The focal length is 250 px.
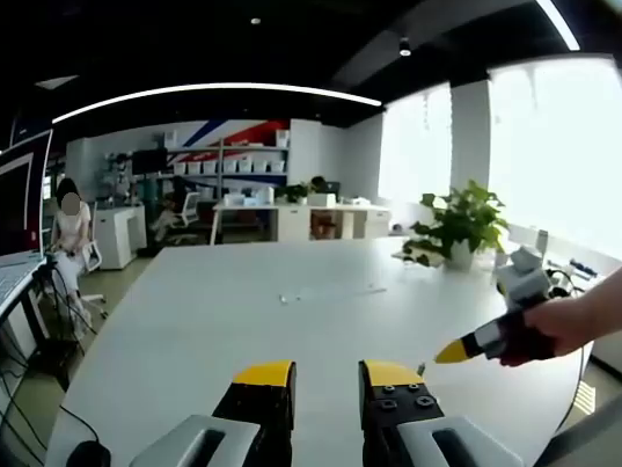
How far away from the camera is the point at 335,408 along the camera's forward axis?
0.856 feet

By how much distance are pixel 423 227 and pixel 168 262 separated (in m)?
0.980

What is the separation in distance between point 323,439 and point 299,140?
600.6 cm

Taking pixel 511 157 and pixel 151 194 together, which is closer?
pixel 511 157

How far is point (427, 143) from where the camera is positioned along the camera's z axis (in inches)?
124.78

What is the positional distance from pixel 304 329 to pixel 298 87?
3.938 m

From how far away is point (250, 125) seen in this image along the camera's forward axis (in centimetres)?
540.3

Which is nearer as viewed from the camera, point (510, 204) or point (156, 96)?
point (510, 204)

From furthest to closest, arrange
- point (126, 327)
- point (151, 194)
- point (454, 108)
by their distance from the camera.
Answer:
point (151, 194), point (454, 108), point (126, 327)

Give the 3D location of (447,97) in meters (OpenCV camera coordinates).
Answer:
(1.832, -1.916, 2.623)

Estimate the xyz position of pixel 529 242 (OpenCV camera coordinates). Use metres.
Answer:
(2.018, 0.036, 1.600)

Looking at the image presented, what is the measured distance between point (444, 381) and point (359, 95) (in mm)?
4979

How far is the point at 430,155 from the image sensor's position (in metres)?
3.143

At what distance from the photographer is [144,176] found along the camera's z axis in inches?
129.14

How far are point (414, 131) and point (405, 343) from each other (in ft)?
12.645

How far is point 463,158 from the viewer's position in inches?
95.74

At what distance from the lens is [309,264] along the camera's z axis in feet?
2.804

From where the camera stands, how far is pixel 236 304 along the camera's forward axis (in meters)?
0.544

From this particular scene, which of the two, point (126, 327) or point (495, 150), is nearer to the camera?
point (126, 327)

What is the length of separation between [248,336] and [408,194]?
3.777 metres

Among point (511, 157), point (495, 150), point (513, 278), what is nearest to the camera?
point (513, 278)

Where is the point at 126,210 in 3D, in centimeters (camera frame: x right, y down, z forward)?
(-272.3, -40.0, 287.2)

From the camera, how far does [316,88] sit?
3.650 meters
